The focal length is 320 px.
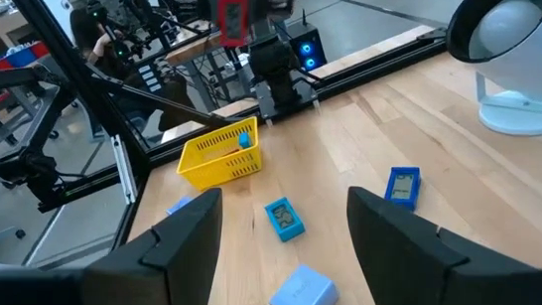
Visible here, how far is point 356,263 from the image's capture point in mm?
359

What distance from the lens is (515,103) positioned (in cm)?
45.0

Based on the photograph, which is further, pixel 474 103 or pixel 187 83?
pixel 187 83

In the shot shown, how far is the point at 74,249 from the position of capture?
2.053 m

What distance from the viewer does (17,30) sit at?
3989 millimetres

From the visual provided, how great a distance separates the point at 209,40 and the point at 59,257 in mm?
1685

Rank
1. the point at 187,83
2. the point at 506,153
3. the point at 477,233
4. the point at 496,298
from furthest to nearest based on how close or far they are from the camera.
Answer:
the point at 187,83 > the point at 506,153 > the point at 477,233 > the point at 496,298

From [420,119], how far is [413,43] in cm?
28.3

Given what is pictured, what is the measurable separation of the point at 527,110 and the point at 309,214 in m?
0.322

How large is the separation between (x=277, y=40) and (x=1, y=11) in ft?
15.884

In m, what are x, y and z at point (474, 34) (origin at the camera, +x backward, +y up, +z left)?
(-0.408, 0.148, -0.255)

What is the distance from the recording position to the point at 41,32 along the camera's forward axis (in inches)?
22.26

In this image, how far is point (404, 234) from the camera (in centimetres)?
7.4

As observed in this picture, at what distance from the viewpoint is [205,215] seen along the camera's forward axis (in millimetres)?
83

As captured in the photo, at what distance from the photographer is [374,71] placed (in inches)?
27.18

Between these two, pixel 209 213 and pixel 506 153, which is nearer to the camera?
pixel 209 213

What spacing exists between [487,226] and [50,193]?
33.10 inches

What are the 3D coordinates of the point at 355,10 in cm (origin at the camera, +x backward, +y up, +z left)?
(-427.4, 188.6, -112.3)

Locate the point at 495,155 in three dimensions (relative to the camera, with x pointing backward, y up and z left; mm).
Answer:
(-413, -4, -282)

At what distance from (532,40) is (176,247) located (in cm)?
41.0

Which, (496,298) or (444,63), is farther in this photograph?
(444,63)

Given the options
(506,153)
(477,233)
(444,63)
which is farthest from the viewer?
(444,63)

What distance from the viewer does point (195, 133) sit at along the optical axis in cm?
75.3
